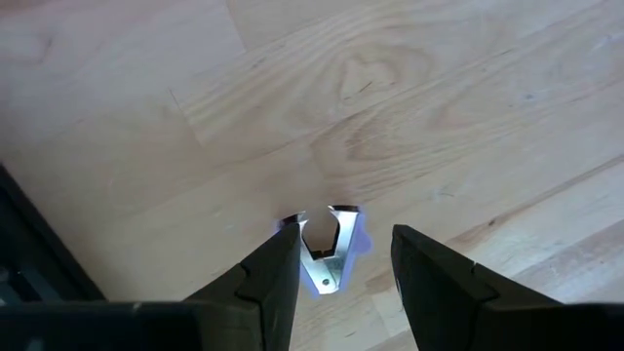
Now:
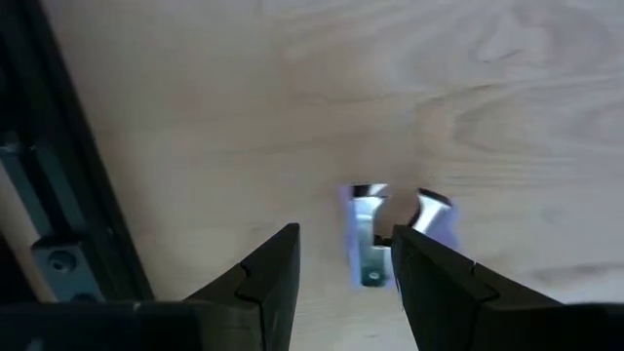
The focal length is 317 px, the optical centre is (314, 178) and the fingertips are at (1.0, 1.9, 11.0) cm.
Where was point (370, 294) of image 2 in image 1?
[330, 302]
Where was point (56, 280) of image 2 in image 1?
out of view
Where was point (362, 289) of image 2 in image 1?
[320, 298]
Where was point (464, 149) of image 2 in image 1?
[360, 163]
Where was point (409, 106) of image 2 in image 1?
[304, 146]
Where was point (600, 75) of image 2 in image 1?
[434, 82]
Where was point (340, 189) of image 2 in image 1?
[273, 225]
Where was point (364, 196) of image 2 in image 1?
[297, 222]
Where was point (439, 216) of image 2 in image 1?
[355, 223]
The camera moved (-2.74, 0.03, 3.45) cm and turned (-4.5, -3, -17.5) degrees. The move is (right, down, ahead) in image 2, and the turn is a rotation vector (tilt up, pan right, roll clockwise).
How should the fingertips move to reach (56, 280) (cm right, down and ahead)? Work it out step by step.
Match in image 1: out of view, so can't triangulate
Depth by eye ≈ 12.8 cm
Right of the camera ≈ -10.6 cm
Down from the camera ≈ 4.2 cm
From the fingertips = (right, down, depth) - fingertips = (-10.6, 4.2, 12.8) - (1.0, 1.9, 11.0) = (-11.6, 2.3, 1.8) cm
If I closed now, would that point be between the fingertips? no
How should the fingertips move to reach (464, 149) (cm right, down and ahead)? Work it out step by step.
Match in image 1: (360, 163)
Lens distortion: small
Corrected for the turn = (360, 163) rotated by (4.5, 3, 17.5) degrees = (383, 155)
Disparity in x = 383 - 464 = -81 px
Pixels from centre = 383 - 314 = 69 px
Depth = (focal length · move right - pixels from centre · move ahead) / disparity = (317 · (-2.74) - 69 · 3.45) / (-81) = (-868.58 - 238.05) / (-81) = -1106.63 / (-81) = 13.7 cm
Right of the camera = (x - centre x) · depth / focal length = (464 - 314) · 13.7 / 317 = 6.5 cm
Down from the camera = (y - centre y) · depth / focal length = (149 - 178) · 13.7 / 317 = -1.3 cm
From the fingertips = (right, down, depth) - fingertips = (6.5, -1.3, 13.7) - (1.0, 1.9, 11.0) = (5.5, -3.2, 2.7) cm
If I closed now, would that point be between the fingertips? no
